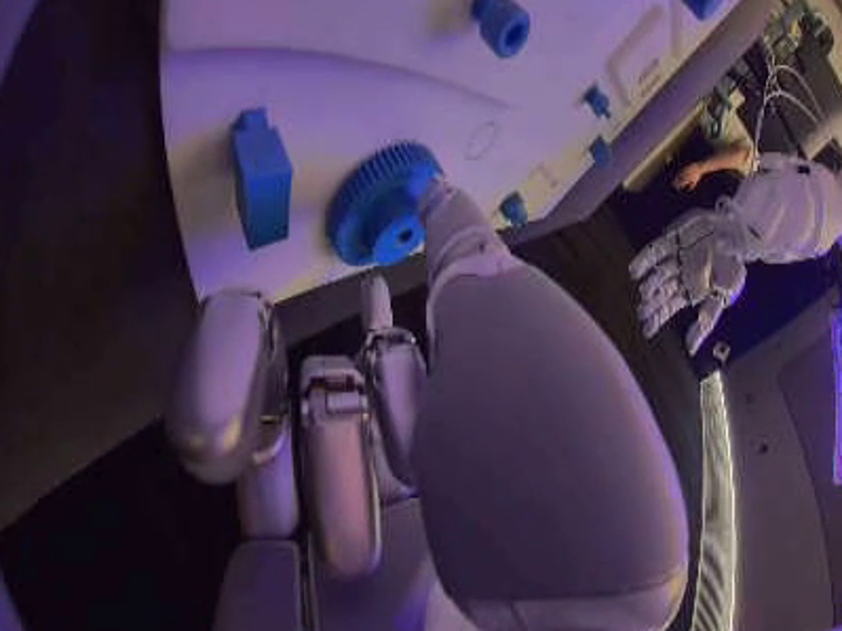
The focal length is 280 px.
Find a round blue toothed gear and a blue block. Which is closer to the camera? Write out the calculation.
Round blue toothed gear: pixel (374, 218), depth ~ 11.5 cm
Blue block: pixel (260, 161), depth ~ 5.3 cm
Compare the depths: 5.3 < 11.5
Answer: blue block
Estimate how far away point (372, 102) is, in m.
0.08
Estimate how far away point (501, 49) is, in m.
0.06
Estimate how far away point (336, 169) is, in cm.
9.8
